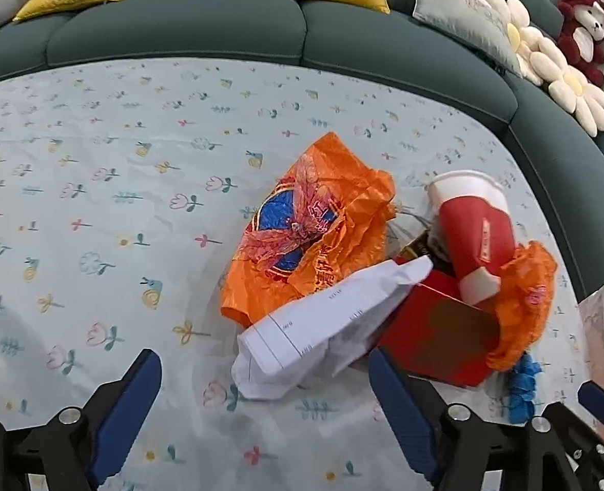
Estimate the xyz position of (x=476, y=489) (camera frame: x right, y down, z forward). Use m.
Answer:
(0.041, 0.052, 0.046)

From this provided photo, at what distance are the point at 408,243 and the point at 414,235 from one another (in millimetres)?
11

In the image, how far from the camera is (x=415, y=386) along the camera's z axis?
88mm

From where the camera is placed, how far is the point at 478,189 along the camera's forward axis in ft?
0.612

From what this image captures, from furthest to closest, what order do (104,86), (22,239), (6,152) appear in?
1. (104,86)
2. (6,152)
3. (22,239)

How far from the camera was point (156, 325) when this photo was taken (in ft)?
0.531

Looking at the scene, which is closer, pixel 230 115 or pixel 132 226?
pixel 132 226

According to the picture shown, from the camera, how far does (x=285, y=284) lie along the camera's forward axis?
7.27 inches

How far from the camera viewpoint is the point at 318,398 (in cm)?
16.0

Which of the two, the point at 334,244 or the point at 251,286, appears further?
the point at 334,244

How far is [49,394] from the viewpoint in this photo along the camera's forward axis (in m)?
0.120

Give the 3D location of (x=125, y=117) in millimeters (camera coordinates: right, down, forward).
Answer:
(-167, -129, 255)

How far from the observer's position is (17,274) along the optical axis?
0.494 ft

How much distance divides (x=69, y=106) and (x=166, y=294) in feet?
0.868

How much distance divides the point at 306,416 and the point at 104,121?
0.306m

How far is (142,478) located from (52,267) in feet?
0.478

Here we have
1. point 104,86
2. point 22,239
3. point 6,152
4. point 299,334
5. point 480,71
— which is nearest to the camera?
point 299,334

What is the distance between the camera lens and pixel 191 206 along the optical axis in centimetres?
21.3

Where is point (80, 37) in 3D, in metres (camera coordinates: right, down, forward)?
(-0.543, -0.559, 0.531)

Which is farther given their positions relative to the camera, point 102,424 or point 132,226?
point 132,226

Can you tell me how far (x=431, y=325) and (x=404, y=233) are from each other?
9.8 centimetres

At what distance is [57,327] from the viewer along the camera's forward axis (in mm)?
143

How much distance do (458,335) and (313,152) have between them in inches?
6.11
